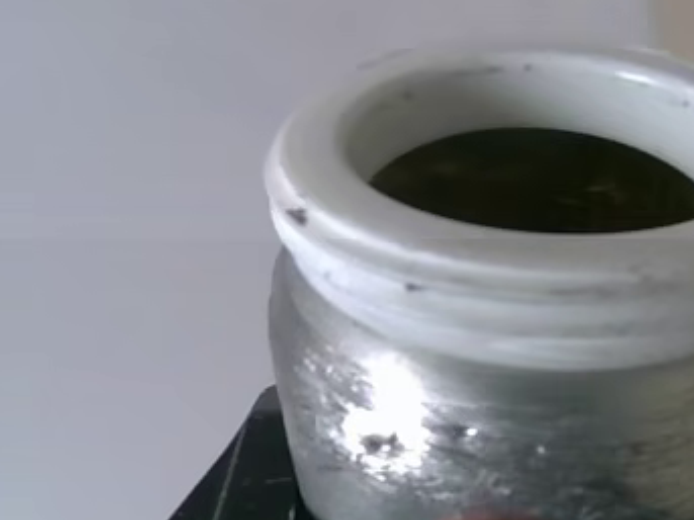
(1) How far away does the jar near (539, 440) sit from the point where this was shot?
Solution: 5.4 cm from the camera.
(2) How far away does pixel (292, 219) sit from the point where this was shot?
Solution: 5.8 cm from the camera.
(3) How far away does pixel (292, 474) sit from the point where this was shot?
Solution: 7.1 cm from the camera.
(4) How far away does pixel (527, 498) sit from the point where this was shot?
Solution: 5.5 cm from the camera.
